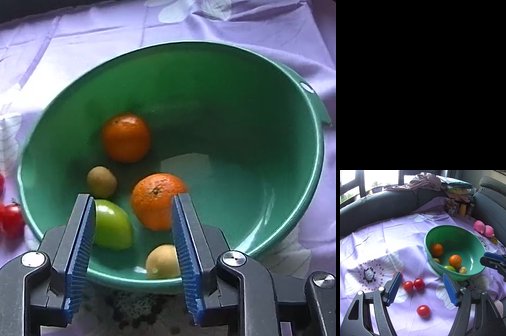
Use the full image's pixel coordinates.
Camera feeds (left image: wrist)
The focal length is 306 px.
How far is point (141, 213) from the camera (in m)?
0.21
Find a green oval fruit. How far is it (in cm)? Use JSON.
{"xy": [114, 231], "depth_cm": 20.9}
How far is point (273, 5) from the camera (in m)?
0.38
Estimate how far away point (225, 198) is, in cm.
22.8
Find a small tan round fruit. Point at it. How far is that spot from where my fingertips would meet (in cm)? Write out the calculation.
Where the fingertips would meet: at (138, 208), depth ≈ 12.9 cm
Small tan round fruit: at (102, 181), depth ≈ 24.6 cm
Ahead = object depth - fingertip depth = 24.6 - 12.9 = 11.7 cm
Right of the fingertips ≈ -2.8 cm
Down from the fingertips ≈ 1.1 cm
Distance = √(ahead² + right² + down²) = √(11.7² + (-2.8)² + 1.1²) = 12.1 cm
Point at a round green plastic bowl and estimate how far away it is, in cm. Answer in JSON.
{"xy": [266, 130], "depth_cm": 23.4}
